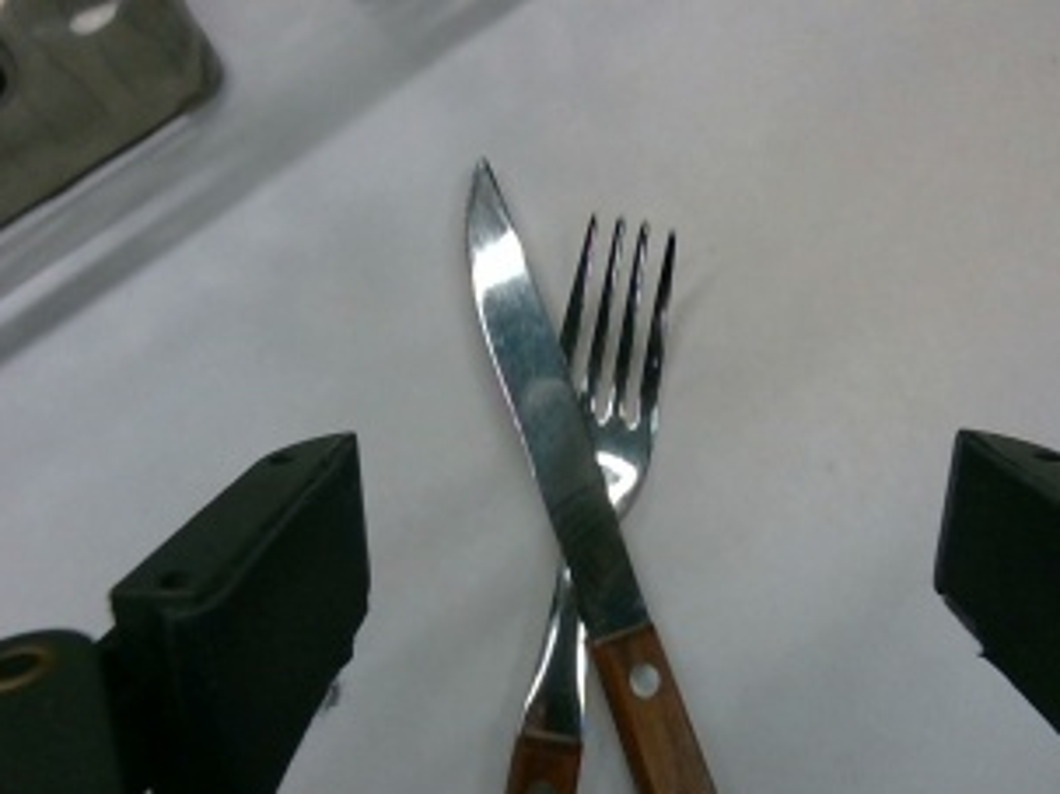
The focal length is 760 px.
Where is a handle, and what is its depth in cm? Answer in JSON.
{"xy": [641, 694], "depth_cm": 14.9}
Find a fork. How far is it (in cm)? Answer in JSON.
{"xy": [617, 414], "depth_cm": 16.7}
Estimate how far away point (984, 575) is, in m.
0.09
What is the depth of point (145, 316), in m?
0.17
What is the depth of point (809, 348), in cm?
17.3
